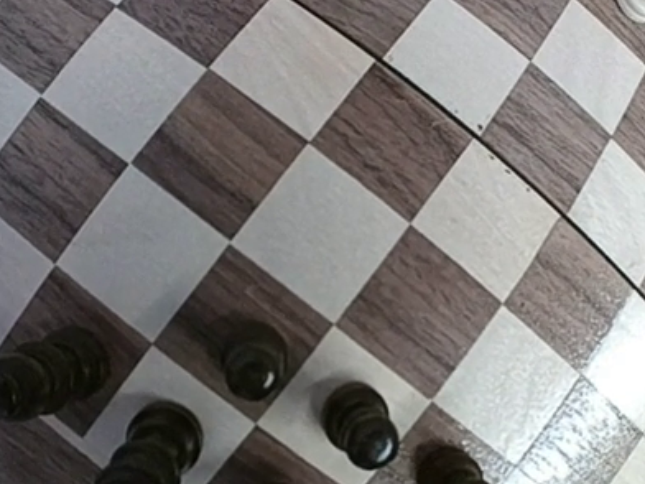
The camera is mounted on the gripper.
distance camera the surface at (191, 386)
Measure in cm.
Looks like 12.6 centimeters.
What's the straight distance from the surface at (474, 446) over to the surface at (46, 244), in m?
0.117 meters
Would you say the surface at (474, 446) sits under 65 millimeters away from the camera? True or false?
False.
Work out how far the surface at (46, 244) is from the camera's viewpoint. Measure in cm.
Estimated at 12.4 centimeters.
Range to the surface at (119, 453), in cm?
9.0 centimeters or so.
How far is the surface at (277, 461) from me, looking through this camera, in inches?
It's about 5.0 inches away.
